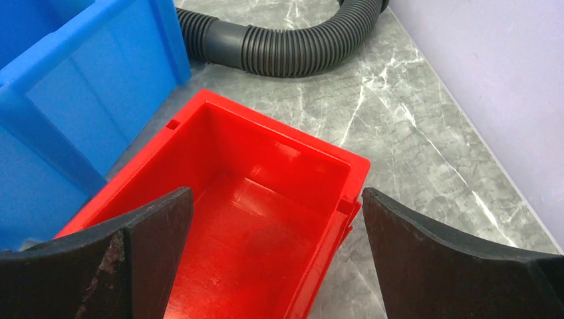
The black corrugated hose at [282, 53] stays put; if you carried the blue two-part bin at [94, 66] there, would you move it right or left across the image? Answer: right
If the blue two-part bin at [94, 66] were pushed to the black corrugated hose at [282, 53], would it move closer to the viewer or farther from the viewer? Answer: farther
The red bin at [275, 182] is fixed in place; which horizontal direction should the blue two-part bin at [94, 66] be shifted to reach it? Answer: right
